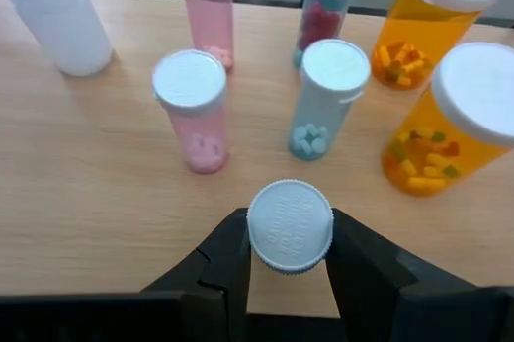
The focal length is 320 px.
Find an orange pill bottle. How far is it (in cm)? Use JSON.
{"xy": [488, 108], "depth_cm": 11.4}
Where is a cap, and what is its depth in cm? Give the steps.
Position in the image: (291, 217)
Endpoints: (290, 180), (290, 273)
Apparent size = 273 − 180 = 93 px
Physical size ≈ 2.8 cm
Depth = focal length × physical size / apparent size = 320 × 2.8 / 93 = 9.6 cm
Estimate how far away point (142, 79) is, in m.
0.191
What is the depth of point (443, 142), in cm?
13.0
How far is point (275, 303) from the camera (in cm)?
14.4
